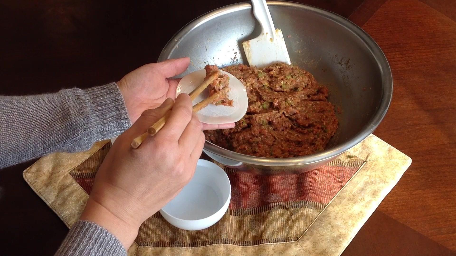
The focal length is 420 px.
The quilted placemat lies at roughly 619 mm from the camera.
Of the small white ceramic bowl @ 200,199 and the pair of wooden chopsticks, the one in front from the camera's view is the pair of wooden chopsticks.
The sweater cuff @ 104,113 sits 561 mm from the camera.
